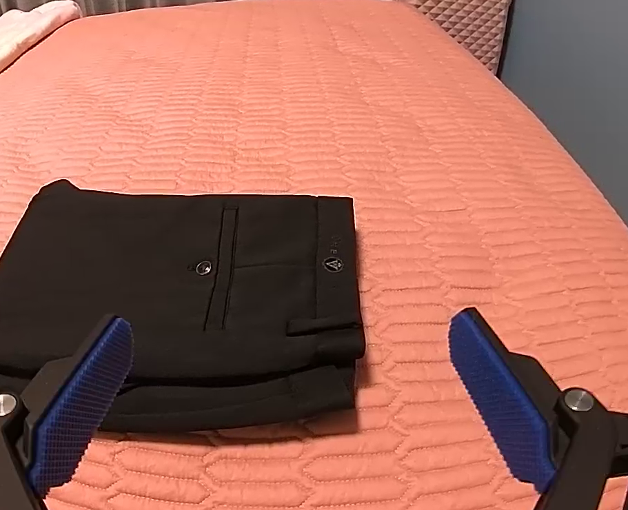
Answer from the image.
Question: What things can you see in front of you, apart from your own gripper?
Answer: Folded black trousers, a bed with a coral quilted cover, a blue-grey wall

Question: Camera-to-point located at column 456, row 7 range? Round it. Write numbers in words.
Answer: One hundred twenty-nine centimetres

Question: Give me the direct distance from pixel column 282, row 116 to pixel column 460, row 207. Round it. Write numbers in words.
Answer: Thirty-one centimetres

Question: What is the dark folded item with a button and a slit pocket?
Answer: It is a folded pair of black trousers.

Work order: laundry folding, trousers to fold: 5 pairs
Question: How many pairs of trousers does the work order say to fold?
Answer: 5 pairs

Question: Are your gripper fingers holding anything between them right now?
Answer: No, your gripper fingers are open and not gripping anything.

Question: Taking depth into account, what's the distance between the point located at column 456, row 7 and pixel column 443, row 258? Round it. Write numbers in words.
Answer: One hundred thirty centimetres

